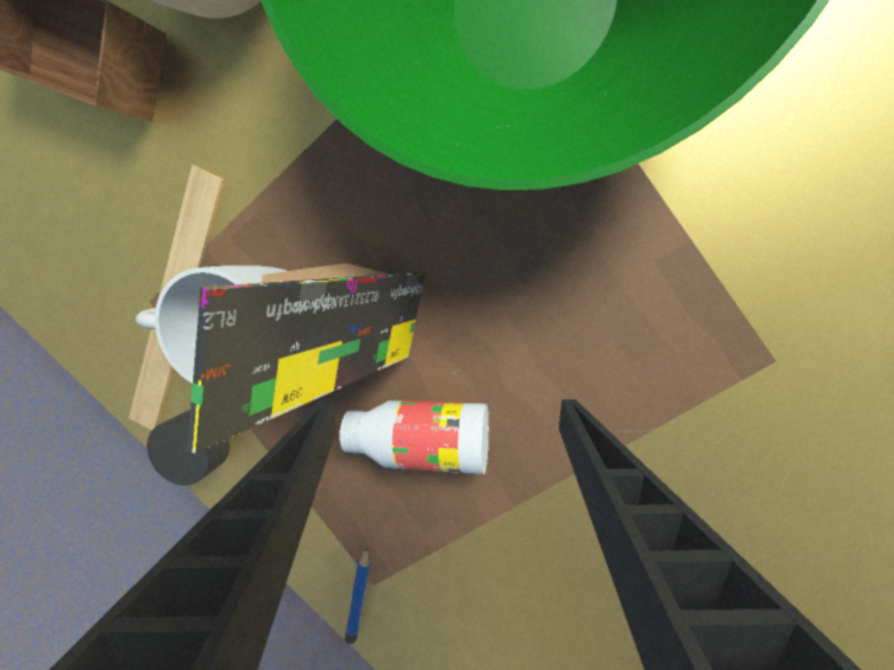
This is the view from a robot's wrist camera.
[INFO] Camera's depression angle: 74 deg
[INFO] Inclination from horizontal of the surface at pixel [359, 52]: 60 deg
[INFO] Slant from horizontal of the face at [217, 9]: 78 deg
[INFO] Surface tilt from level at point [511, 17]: 0 deg
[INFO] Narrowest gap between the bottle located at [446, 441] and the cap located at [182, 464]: 5 inches
